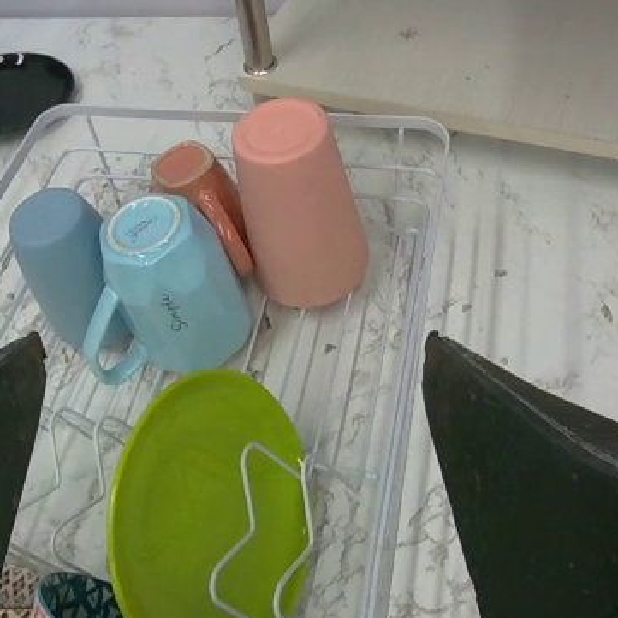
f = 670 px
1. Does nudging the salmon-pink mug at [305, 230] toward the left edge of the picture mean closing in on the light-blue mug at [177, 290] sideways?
yes
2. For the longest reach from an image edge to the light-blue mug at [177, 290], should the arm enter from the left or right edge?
right
